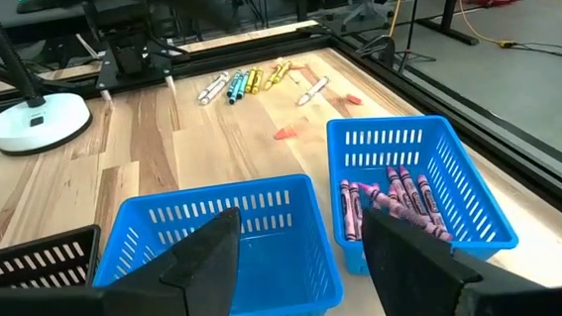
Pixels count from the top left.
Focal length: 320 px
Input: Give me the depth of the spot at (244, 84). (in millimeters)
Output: I'd estimate 518 mm.
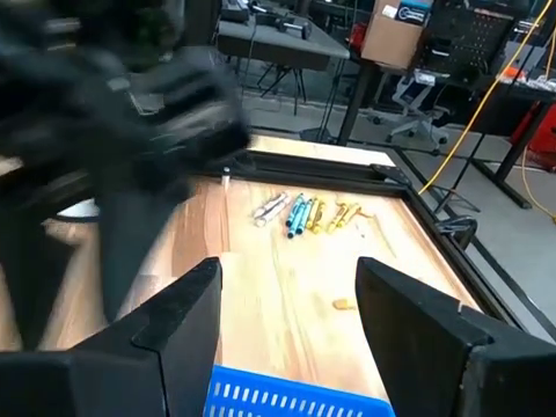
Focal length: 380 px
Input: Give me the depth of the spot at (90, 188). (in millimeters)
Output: I'd estimate 156 mm.
